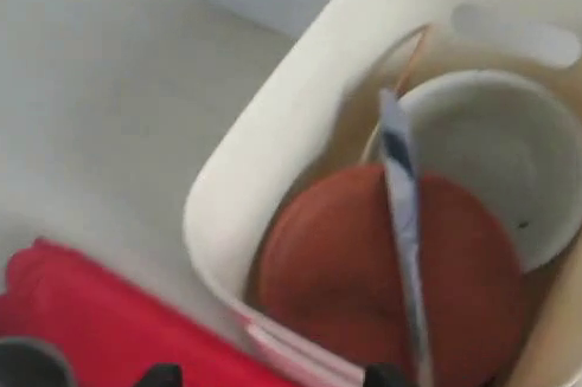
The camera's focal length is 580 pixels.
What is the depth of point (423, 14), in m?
0.36
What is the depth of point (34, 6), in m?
0.56
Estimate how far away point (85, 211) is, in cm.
44.1
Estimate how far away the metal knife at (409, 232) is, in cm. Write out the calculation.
True span ≈ 17.0 cm
Edges: (386, 88), (433, 379)
Apparent span = sqrt((433 - 386)^2 + (379 - 88)^2) = 295 px
Depth = focal length * true span / apparent span = 580 * 17.0 / 295 = 33.4 cm
